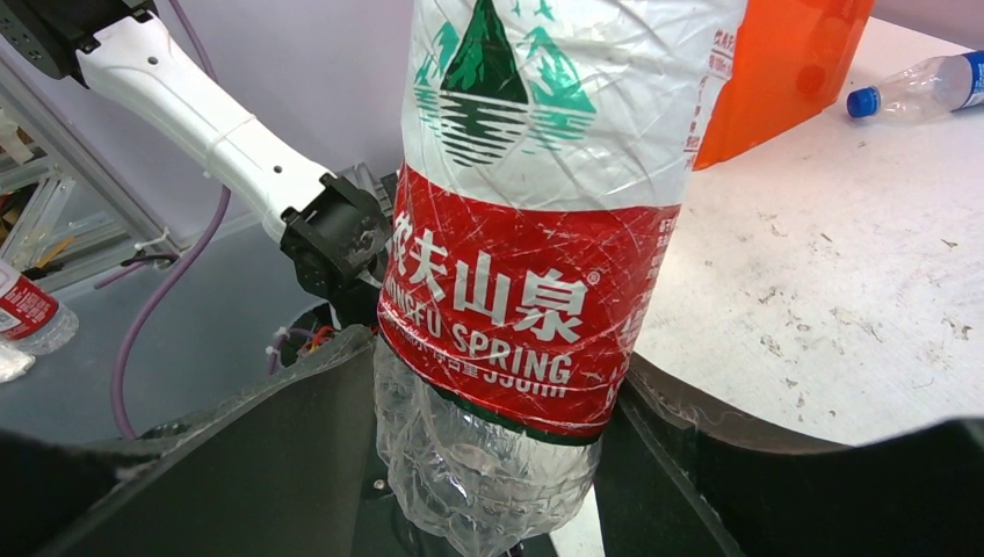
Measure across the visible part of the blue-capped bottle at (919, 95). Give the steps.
True size ≈ 5.9 cm
Edges: (911, 67), (927, 120)
Size in the image = √((927 − 911)² + (120 − 67)²) = 55 px
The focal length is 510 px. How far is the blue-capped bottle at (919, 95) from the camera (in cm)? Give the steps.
Distance from the camera = focal length × true size / size in the image = 510 × 5.9 / 55 = 54.7 cm
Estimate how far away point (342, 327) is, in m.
0.511
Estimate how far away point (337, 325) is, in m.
0.525
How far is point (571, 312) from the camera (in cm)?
8.6
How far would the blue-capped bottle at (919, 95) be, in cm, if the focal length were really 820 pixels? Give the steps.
Distance from the camera = focal length × true size / size in the image = 820 × 5.9 / 55 = 88.0 cm
